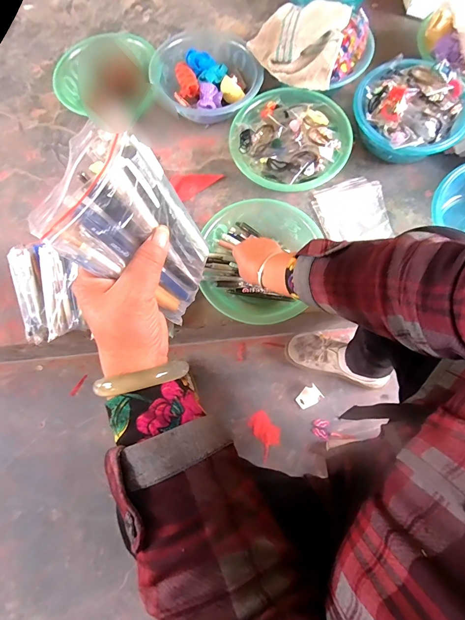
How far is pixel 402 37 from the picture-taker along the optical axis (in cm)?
81.7

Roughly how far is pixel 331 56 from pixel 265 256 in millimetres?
477

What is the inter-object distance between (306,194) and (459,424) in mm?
556

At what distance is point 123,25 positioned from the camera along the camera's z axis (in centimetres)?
85.8

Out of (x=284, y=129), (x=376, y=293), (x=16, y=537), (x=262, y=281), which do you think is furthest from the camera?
(x=16, y=537)

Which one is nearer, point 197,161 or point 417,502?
point 417,502

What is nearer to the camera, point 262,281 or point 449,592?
point 449,592

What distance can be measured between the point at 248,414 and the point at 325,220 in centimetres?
46.6

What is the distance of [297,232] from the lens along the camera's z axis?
632 mm

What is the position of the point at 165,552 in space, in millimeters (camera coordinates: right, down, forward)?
(-45, 163, 218)

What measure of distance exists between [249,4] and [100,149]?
95.4cm

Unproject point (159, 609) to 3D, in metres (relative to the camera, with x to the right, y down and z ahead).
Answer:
(-0.048, 0.200, 0.216)

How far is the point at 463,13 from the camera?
2.995 feet

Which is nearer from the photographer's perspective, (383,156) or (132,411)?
(132,411)

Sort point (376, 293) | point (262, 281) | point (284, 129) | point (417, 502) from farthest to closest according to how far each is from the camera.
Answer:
point (284, 129), point (262, 281), point (376, 293), point (417, 502)

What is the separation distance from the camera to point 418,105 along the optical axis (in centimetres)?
63.7

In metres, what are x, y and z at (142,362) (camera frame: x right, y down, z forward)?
(-0.067, 0.039, 0.242)

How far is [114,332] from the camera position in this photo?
231 millimetres

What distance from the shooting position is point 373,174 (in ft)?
2.282

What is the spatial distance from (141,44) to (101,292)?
78.9 centimetres

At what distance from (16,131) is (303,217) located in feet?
2.362

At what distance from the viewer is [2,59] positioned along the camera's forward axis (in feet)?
2.844

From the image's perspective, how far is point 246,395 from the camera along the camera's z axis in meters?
0.775
